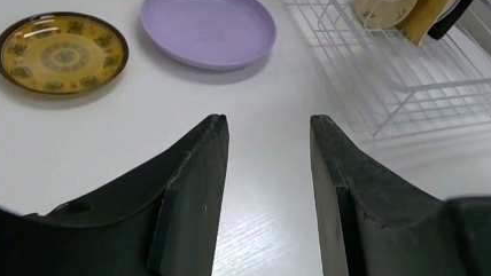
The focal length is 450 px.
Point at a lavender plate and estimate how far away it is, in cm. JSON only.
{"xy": [205, 23], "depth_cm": 67.2}
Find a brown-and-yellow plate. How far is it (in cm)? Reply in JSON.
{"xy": [55, 54], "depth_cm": 55.2}
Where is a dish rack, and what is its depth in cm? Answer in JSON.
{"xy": [439, 71], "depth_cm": 76.2}
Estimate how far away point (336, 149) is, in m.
0.11
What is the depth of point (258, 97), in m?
0.60
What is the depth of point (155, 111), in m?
0.54
